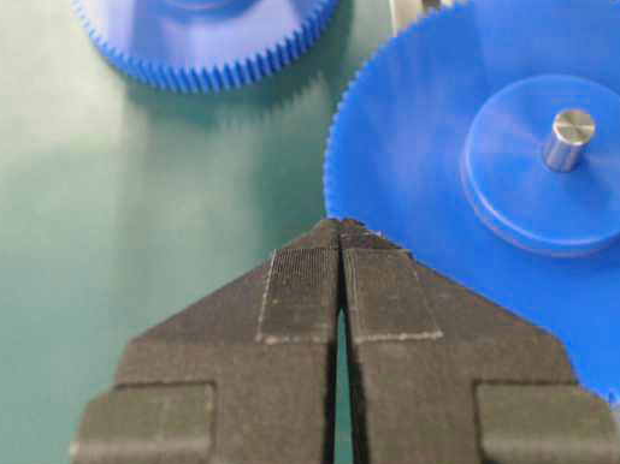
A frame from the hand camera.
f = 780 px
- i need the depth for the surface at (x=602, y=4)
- About 10.5 inches
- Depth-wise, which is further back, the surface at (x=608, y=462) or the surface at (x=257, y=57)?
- The surface at (x=257, y=57)
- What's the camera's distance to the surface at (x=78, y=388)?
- About 11.3 inches
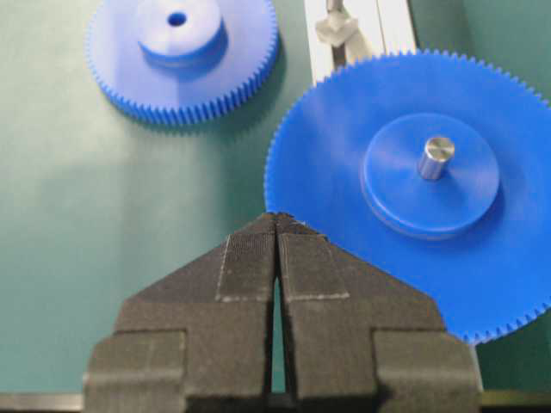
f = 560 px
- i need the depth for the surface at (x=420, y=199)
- About 9.4 inches
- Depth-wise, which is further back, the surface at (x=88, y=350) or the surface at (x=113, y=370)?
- The surface at (x=88, y=350)
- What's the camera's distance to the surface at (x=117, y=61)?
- About 13.3 inches
